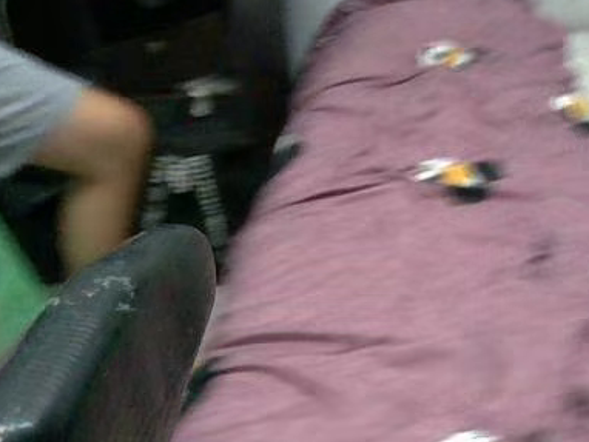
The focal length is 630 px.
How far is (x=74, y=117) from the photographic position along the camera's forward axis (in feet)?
3.135

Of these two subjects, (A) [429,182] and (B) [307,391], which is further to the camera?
(A) [429,182]

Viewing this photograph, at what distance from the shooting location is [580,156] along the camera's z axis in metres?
0.825

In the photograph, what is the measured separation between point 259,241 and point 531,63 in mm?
655

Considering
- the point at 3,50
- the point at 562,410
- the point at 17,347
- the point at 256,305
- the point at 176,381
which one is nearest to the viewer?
the point at 17,347

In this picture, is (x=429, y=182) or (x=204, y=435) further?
(x=429, y=182)

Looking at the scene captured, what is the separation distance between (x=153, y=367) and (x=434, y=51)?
1.186m

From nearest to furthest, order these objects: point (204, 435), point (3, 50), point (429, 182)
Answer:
point (204, 435), point (429, 182), point (3, 50)

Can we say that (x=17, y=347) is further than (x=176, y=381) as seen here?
No

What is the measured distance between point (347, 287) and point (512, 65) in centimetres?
67.2

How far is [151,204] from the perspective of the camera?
1.257 meters

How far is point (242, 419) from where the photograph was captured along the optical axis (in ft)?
1.710

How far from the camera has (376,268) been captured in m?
0.674

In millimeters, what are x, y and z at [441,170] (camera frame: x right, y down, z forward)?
(197, -68, 829)

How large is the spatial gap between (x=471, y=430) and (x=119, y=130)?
0.722 m

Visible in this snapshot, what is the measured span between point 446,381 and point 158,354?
0.462 metres

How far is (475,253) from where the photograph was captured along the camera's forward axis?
0.666 metres

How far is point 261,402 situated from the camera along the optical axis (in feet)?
1.747

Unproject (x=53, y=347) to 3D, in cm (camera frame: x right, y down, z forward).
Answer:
(-2.4, 1.3, 6.6)

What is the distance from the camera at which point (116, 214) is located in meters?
1.043

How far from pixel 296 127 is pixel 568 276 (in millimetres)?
546

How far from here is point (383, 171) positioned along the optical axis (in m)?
0.849

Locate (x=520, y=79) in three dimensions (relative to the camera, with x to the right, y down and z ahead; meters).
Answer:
(0.389, -0.245, 1.047)
